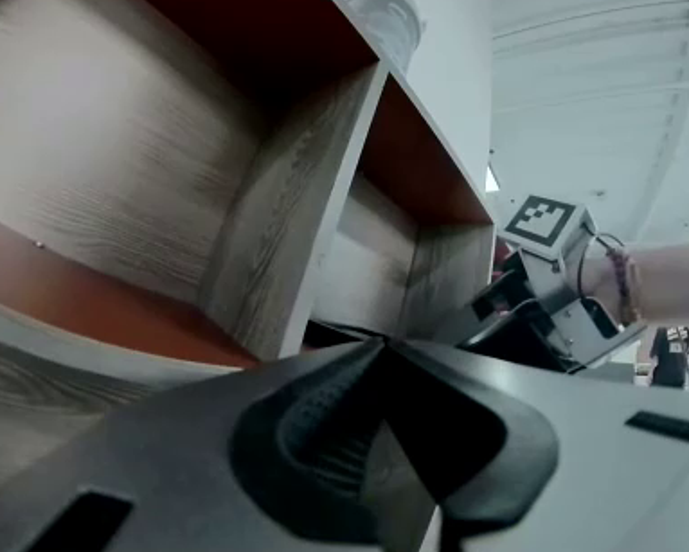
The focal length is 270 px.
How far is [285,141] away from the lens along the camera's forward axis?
19.6cm

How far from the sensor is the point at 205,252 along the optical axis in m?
0.219

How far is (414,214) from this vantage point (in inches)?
16.42

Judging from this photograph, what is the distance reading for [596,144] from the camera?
65.26 inches

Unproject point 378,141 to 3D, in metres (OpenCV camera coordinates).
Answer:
(0.033, -0.134, 0.246)

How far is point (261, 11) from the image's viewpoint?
12.7 cm

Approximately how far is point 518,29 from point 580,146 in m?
1.392

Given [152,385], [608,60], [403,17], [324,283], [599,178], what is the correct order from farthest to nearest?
1. [599,178]
2. [608,60]
3. [324,283]
4. [403,17]
5. [152,385]

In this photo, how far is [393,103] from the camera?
7.35 inches

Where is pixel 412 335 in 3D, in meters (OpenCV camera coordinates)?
(0.102, 0.093, 0.417)

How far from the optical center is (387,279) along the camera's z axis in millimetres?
403

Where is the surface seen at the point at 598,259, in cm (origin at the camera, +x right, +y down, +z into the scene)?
(20.9, -0.1, 17.3)

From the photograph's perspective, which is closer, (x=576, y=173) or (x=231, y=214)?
(x=231, y=214)

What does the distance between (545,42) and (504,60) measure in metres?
0.321

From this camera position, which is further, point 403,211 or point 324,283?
point 403,211

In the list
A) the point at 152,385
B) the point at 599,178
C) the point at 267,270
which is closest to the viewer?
the point at 152,385

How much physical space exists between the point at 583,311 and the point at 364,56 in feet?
0.817

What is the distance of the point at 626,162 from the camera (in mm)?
1673

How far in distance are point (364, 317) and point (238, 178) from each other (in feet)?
0.773

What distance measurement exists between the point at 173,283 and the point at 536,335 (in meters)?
0.292

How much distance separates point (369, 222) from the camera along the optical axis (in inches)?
14.03

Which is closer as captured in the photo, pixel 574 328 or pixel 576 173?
pixel 574 328

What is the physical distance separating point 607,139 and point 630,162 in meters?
0.501
